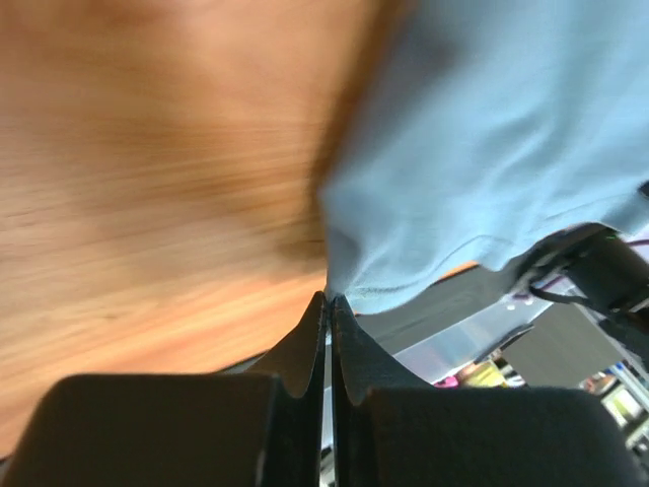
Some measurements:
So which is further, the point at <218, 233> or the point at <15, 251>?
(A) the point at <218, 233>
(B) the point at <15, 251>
A
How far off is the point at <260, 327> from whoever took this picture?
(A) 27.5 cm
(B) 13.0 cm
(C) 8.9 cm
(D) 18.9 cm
D
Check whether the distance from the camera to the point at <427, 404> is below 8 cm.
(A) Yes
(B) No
A
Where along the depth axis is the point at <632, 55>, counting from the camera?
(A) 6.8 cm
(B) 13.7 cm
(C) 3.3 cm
B
